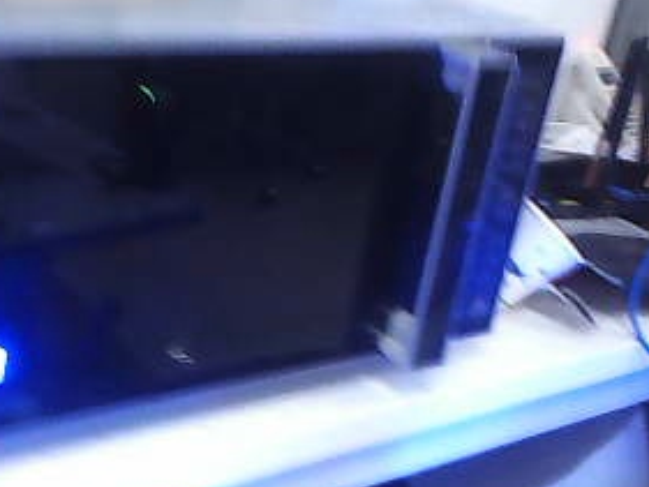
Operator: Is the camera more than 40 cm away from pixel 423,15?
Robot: yes
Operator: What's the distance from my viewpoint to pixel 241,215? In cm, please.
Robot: 69.1 cm
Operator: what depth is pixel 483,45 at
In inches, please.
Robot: 28.2 in
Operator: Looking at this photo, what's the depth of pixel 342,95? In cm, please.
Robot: 70.4 cm
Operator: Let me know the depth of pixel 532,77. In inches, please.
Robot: 29.6 in
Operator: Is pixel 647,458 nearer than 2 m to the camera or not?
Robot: yes
